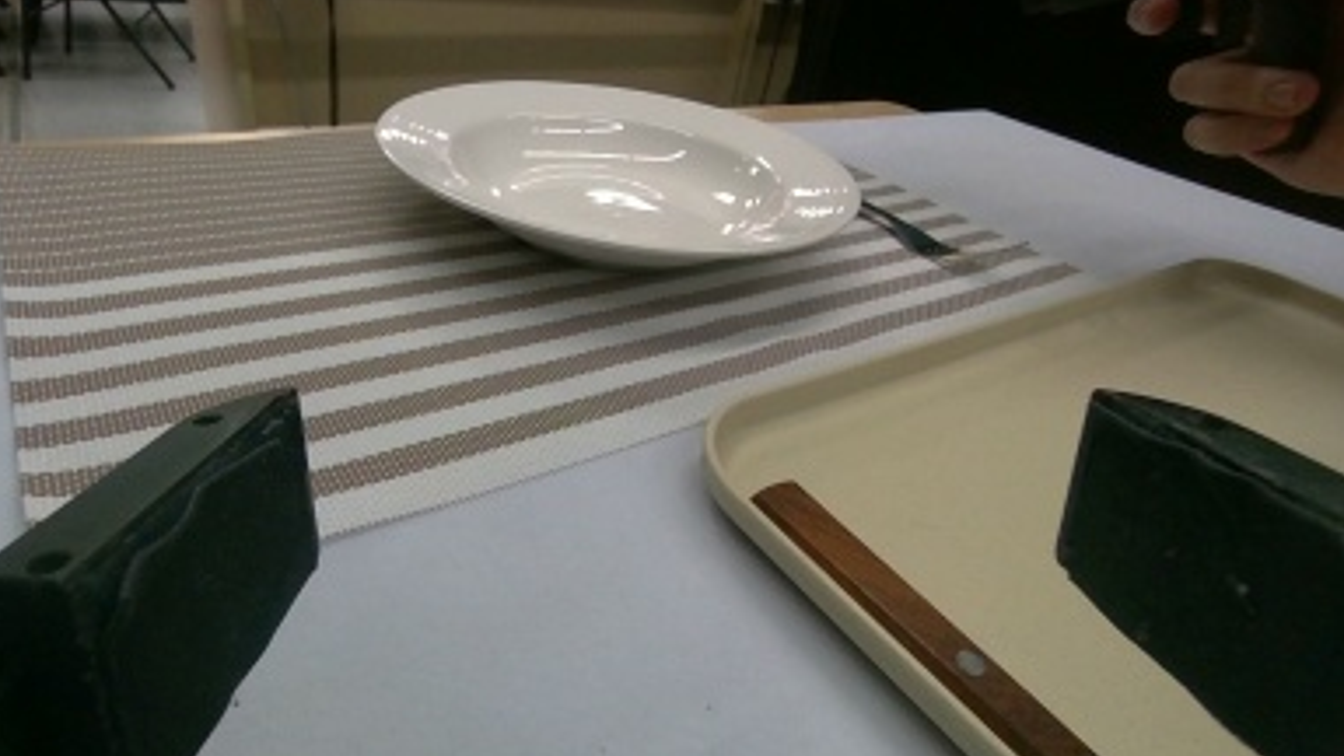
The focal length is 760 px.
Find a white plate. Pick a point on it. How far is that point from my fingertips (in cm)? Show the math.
Where the fingertips would meet: pixel (673, 416), depth ≈ 11.2 cm
White plate: pixel (638, 180), depth ≈ 39.2 cm
Forward = object depth - fingertip depth = 39.2 - 11.2 = 28.0 cm
Right of the fingertips ≈ 0.7 cm
Down from the fingertips ≈ -11.7 cm
Straight-line distance = sqrt(forward^2 + right^2 + down^2) = sqrt(28.0^2 + 0.7^2 + (-11.7)^2) = 30.4 cm
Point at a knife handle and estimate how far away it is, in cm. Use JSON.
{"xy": [974, 677], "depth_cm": 15.7}
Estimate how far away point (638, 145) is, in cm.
40.7
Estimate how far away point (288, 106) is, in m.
1.422
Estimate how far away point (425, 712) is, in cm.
15.0
